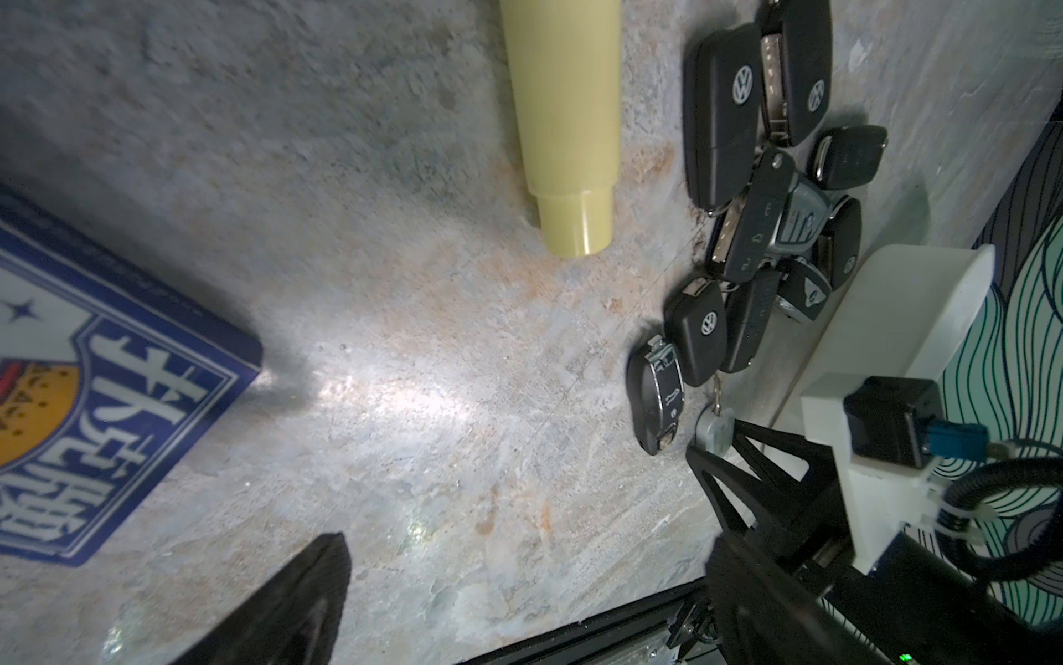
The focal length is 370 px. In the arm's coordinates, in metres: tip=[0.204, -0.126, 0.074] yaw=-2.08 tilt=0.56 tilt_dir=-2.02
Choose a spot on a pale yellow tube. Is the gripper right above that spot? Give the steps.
Pale yellow tube: pixel (562, 35)
Where the gripper would land: (434, 412)
Error right in the picture ≈ 0.033 m
Error up in the picture ≈ 0.110 m
Picture right, in the arm's axes = (cos(yaw), sin(yaw)) = (cos(-2.08), sin(-2.08)) = (-0.487, -0.873)
Picture up, in the arm's axes = (-sin(yaw), cos(yaw)) = (0.873, -0.487)
Move = error right × picture right + error up × picture up = 0.033 × (-0.487, -0.873) + 0.110 × (0.873, -0.487) = (0.080, -0.082) m
New position = tip + move = (0.204, -0.126) + (0.080, -0.082) = (0.284, -0.208) m
Length of the move = √(0.080² + (-0.082)²) = 0.115 m
Lined up (within 0.02 m)? 0.115 ≥ 0.02, so no
